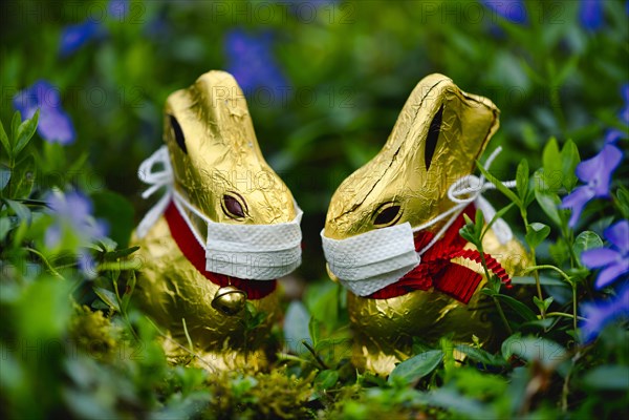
Measure longest side of the periwinkle blossom at (78, 224).
(1) 5.9 centimeters (2) 10.5 centimeters (3) 1.9 centimeters (4) 3.3 centimeters
Answer: (4)
How much is the width of the gold foil chocolate bunny at (418, 230)?
(1) 7.1 centimeters (2) 11.0 centimeters (3) 3.0 centimeters (4) 4.6 centimeters
Answer: (1)
Tell me how long the white face mask at (400, 240) is, end to end.
(1) 7.0 centimeters (2) 14.8 centimeters (3) 3.3 centimeters
Answer: (1)
Give the 3D distance separating the red ribbon bow at (445, 267) and the white face mask at (400, 240). (Unit: centimeters)
Answer: 2.2 centimeters.
What does the gold foil chocolate bunny at (418, 230) measure lengthwise?
(1) 2.4 centimeters (2) 5.1 centimeters (3) 10.7 centimeters (4) 1.1 centimeters
Answer: (3)
